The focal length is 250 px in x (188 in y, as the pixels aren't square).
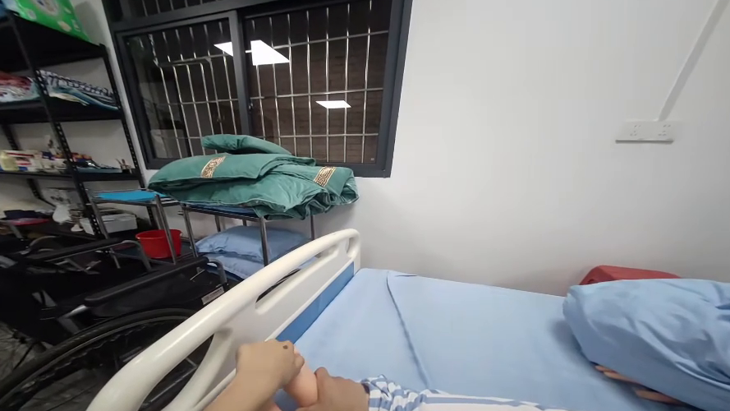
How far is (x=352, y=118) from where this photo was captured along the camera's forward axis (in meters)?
2.08

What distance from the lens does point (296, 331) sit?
54.7 centimetres

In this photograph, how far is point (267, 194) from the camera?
0.91m

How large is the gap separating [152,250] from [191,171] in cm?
98.8

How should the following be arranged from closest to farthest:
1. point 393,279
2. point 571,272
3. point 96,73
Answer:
point 393,279 → point 571,272 → point 96,73

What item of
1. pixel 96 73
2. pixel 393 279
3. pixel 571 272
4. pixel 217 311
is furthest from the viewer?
pixel 96 73

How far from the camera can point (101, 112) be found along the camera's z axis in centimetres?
162.3

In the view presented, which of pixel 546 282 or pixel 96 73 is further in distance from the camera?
pixel 96 73

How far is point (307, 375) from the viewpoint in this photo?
1.217 feet

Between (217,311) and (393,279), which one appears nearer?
(217,311)

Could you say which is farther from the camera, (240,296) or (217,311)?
(240,296)

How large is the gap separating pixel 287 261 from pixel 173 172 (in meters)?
1.06

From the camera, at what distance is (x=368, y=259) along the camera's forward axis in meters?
1.52

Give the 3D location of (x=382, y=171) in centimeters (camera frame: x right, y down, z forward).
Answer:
(8.5, -22.2, 137.1)

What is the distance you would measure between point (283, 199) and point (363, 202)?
1.914 ft

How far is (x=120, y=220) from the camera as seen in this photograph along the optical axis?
5.722 ft

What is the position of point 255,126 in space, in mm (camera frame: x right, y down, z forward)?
(-679, -631, 1651)

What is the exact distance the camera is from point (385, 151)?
4.461 feet

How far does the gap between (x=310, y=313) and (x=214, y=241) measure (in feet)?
3.64

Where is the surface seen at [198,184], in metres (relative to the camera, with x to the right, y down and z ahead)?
(-0.769, -0.124, 1.159)

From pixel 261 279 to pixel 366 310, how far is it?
420 millimetres

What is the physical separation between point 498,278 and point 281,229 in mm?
1232

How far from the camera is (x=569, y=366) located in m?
0.55
